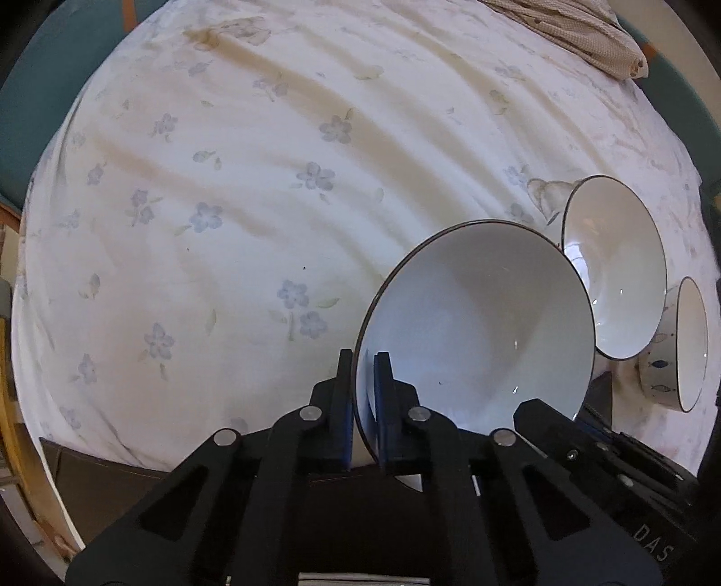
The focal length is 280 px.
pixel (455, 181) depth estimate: 15 cm.
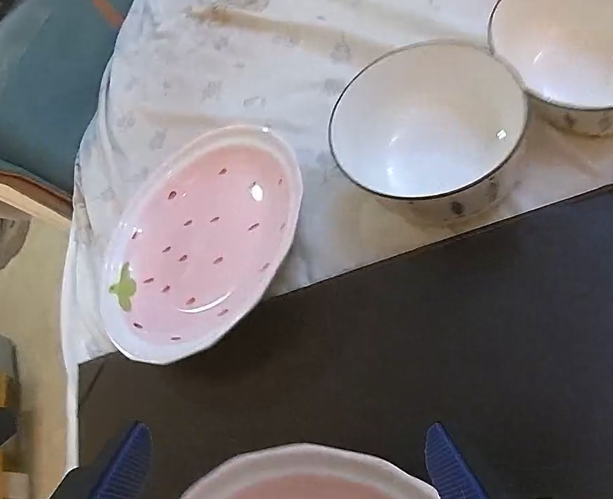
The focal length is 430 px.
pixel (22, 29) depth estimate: 43 cm.
